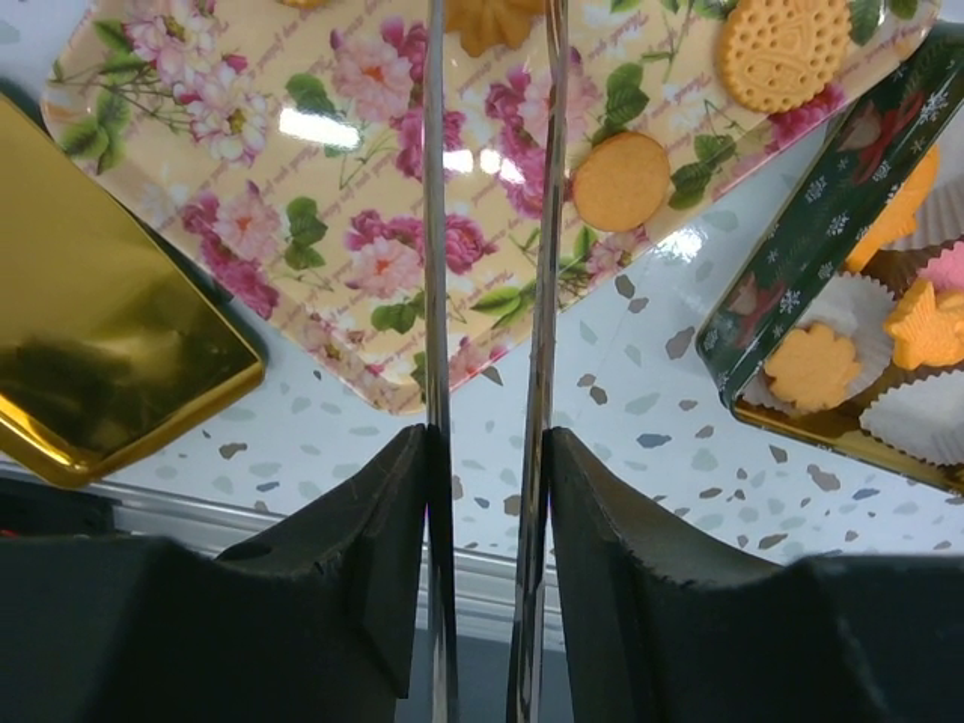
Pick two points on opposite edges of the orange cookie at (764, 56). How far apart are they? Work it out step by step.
Actual size ≈ 4.8 cm
Edge pixels: (717, 56), (844, 56)
Apparent size = 844 − 717 = 127 px
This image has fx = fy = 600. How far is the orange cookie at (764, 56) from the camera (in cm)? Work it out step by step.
Depth = focal length × actual size / apparent size = 600 × 4.8 / 127 = 22.7 cm
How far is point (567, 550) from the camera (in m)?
0.12
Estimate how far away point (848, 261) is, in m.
0.26
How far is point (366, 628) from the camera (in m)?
0.07
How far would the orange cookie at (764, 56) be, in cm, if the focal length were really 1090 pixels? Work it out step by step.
Depth = focal length × actual size / apparent size = 1090 × 4.8 / 127 = 41.2 cm
